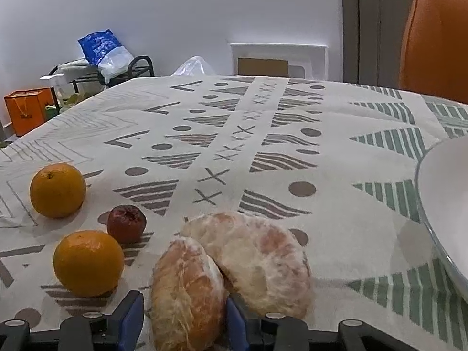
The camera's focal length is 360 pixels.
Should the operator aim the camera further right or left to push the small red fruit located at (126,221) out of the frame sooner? right
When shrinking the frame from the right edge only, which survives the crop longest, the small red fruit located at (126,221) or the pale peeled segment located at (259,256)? the small red fruit
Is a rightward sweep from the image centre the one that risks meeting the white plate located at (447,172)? yes
